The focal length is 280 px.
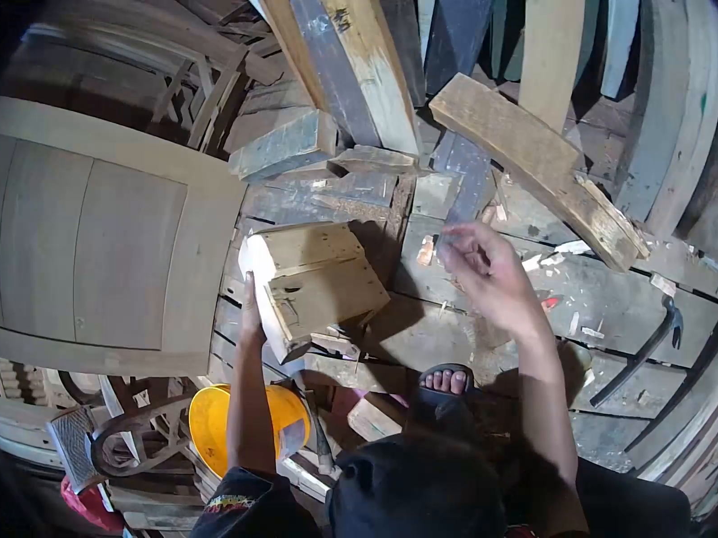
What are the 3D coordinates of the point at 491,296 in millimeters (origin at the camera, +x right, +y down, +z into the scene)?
(130, 27, 248)

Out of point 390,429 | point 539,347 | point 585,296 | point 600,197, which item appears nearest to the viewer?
point 539,347

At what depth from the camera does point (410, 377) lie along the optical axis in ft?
1.906

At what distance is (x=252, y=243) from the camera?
491 mm

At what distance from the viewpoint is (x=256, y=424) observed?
0.383m

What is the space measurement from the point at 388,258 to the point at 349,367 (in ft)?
0.925

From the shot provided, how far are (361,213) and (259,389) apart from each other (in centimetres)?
45.6

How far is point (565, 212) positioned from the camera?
0.399 meters

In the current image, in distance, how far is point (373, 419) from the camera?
0.577 meters

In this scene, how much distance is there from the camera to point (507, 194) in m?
0.508

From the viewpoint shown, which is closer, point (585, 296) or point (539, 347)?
point (539, 347)

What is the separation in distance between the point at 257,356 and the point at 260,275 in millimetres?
160

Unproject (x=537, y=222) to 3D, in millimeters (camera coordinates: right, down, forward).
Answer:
(369, -97, 480)

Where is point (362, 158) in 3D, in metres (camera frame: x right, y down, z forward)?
(0.005, -0.249, 0.587)

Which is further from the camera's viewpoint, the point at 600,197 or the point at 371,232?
the point at 371,232

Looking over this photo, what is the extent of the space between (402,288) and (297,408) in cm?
43.9

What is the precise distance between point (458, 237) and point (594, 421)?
0.570 m

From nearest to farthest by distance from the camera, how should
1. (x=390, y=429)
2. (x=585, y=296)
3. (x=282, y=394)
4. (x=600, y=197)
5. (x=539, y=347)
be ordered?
(x=539, y=347)
(x=600, y=197)
(x=585, y=296)
(x=390, y=429)
(x=282, y=394)

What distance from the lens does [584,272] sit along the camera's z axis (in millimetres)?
434

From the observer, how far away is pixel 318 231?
1.805 ft

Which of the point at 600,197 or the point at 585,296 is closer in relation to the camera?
the point at 600,197

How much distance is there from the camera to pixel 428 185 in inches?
23.60

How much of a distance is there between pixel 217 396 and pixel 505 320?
0.735m
